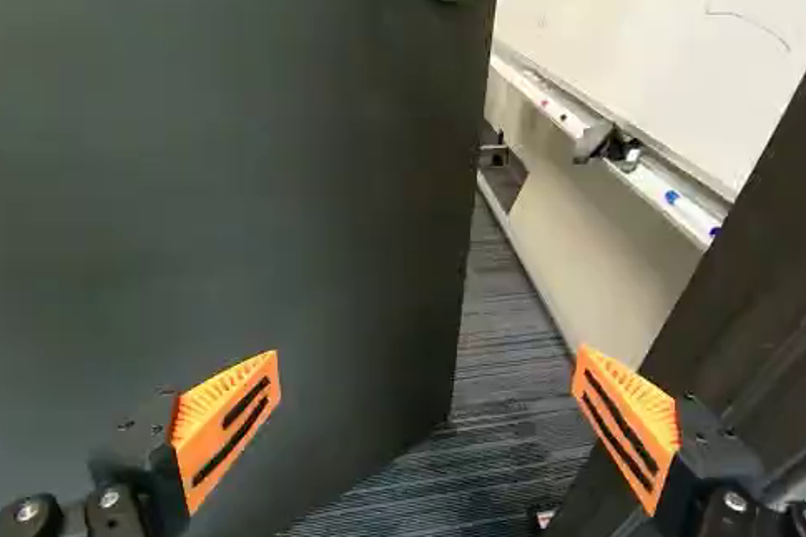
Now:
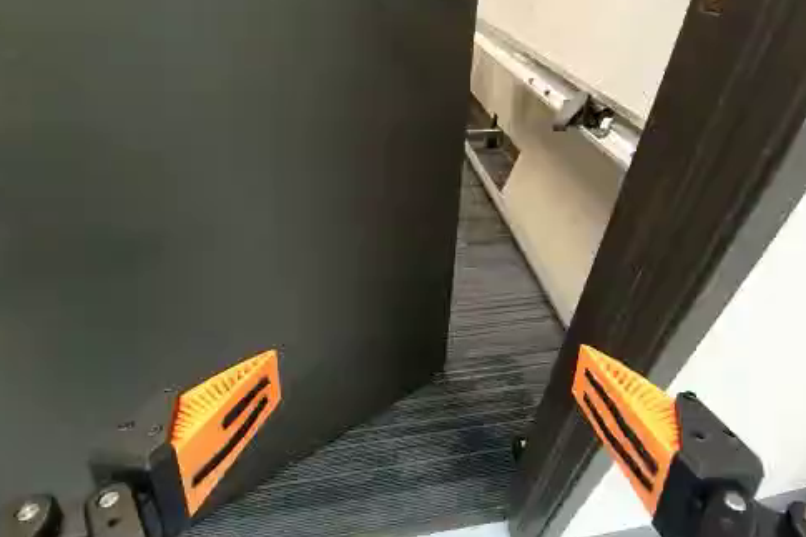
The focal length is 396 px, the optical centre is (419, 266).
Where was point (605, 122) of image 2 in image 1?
[632, 154]
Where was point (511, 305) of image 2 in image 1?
[519, 341]
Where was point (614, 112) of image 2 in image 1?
[641, 143]
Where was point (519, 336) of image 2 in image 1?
[530, 377]
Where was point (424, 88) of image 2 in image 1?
[429, 125]
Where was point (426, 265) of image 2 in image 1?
[430, 314]
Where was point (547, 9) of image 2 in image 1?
[562, 24]
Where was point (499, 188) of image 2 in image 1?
[505, 210]
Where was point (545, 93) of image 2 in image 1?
[562, 118]
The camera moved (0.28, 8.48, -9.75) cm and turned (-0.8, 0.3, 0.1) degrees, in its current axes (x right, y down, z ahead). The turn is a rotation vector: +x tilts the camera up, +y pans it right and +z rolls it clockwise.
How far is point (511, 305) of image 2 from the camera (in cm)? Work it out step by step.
Same point in image 1: (519, 341)
Lens distortion: small
Corrected for the turn = (519, 341) rotated by (0.8, -0.3, -0.1) degrees = (517, 335)
Disparity in y = 335 − 305 = 30 px
Pixels from centre = 335 − 266 = 69 px
Depth = (focal length × move down − pixels from centre × move ahead) ÷ disparity = (396 × 8.48 − 69 × (-9.75)) ÷ 30 = (3358.08 − (-672.75)) ÷ 30 = 4030.83 ÷ 30 = 134.4 cm
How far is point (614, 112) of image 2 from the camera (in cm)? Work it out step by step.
Same point in image 1: (641, 143)
Lens distortion: small
Corrected for the turn = (641, 143) rotated by (0.8, -0.3, -0.1) degrees = (639, 137)
Disparity in x = 639 − 614 = 25 px
Pixels from centre = 639 − 419 = 220 px
Depth = (focal length × move right − pixels from centre × move ahead) ÷ disparity = (396 × 0.28 − 220 × (-9.75)) ÷ 25 = (110.88 − (-2145)) ÷ 25 = 2255.88 ÷ 25 = 90.2 cm
